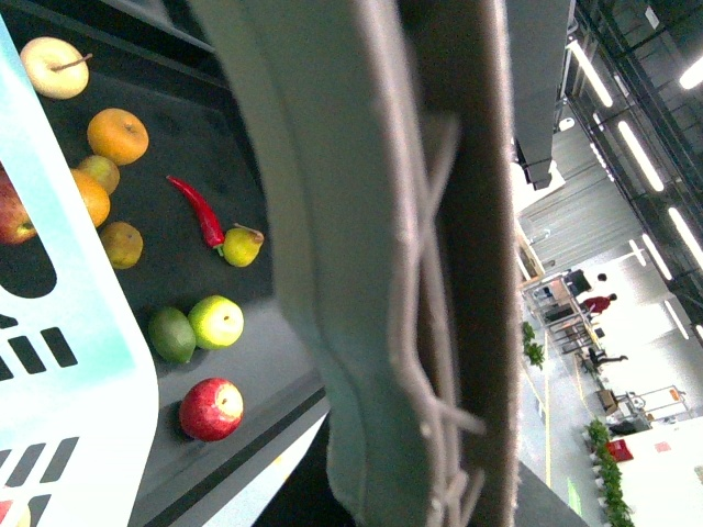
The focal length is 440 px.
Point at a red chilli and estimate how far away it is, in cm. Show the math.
Pixel: (213, 235)
Edges: (181, 180), (221, 246)
Size in the image = √((221 − 181)² + (246 − 180)²) = 77 px
Physical size ≈ 12.7 cm
Distance from the camera = focal length × physical size ÷ size in the image = 440 × 12.7 ÷ 77 = 72.6 cm
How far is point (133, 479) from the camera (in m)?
0.200
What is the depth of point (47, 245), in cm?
19.2
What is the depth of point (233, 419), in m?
0.526
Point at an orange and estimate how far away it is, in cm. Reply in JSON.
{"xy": [118, 137], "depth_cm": 60.3}
